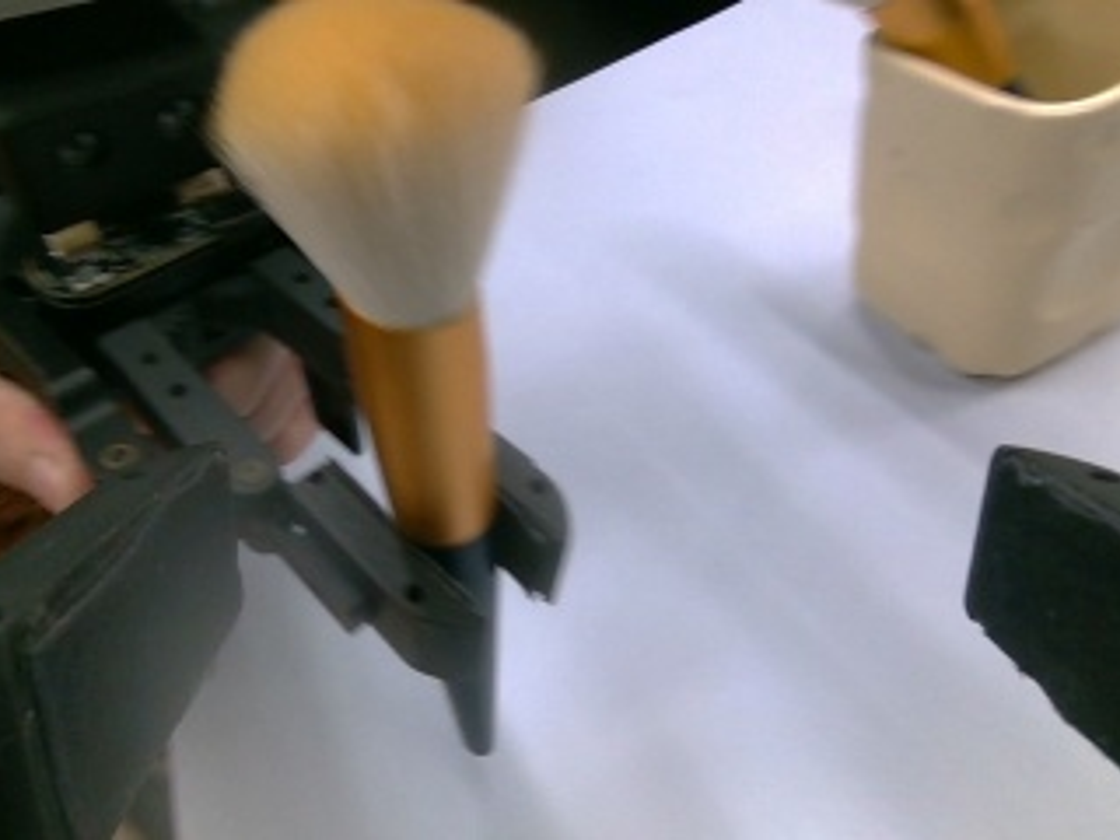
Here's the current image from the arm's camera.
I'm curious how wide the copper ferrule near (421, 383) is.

Approx. 17 millimeters.

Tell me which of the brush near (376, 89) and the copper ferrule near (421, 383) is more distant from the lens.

The copper ferrule.

